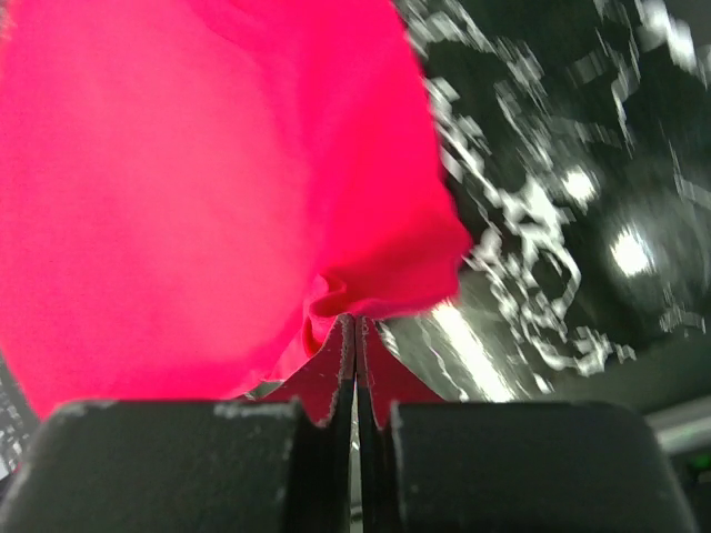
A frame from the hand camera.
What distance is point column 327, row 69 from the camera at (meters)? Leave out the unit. 0.271
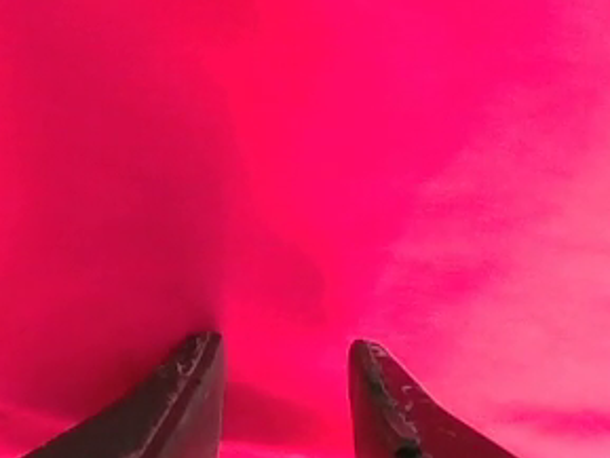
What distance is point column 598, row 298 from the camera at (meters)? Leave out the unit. 0.189
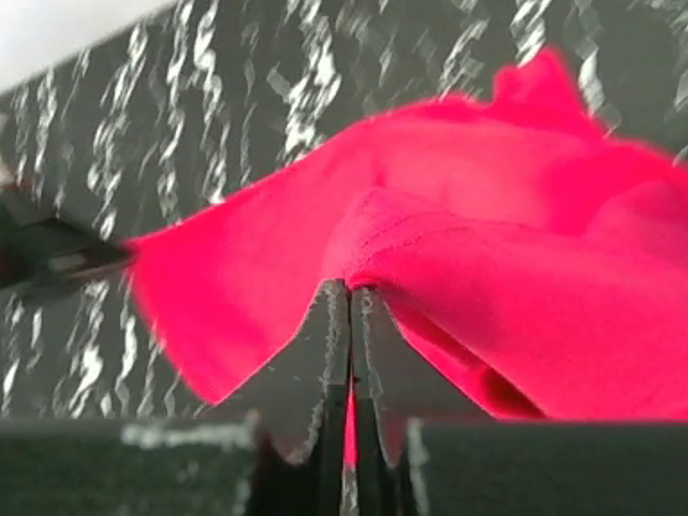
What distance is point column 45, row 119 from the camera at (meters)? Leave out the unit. 0.877
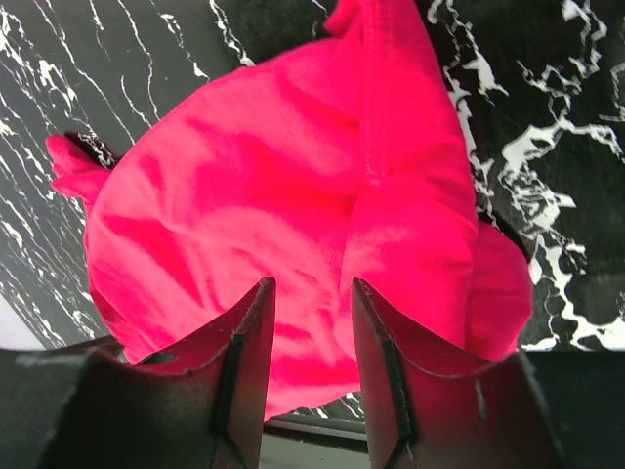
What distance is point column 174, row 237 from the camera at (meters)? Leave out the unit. 0.289
